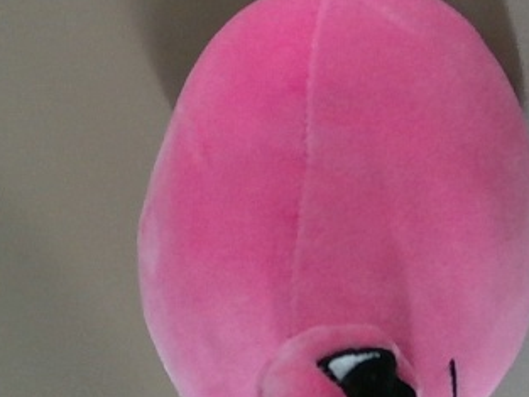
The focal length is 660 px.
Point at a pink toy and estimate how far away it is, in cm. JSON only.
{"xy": [343, 227], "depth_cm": 15.4}
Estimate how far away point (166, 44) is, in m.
0.27
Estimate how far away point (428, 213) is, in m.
0.16
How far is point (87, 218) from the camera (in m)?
0.35
